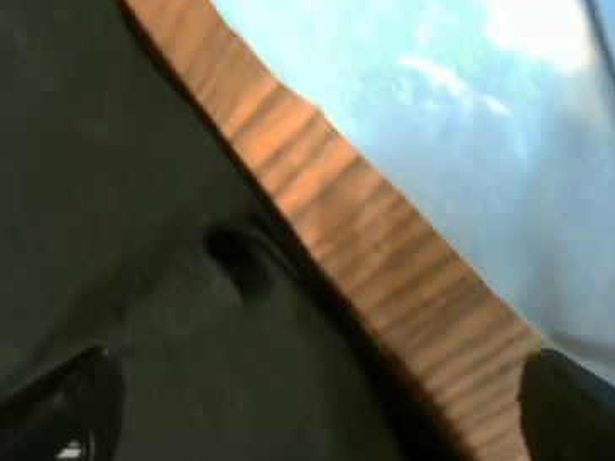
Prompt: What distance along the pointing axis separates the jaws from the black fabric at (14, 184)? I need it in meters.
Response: Approximately 0.112 m.

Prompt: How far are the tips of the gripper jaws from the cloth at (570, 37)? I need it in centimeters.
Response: Approximately 7.0 cm.

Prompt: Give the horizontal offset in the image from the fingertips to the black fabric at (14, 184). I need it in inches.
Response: Left by 4.5 in.

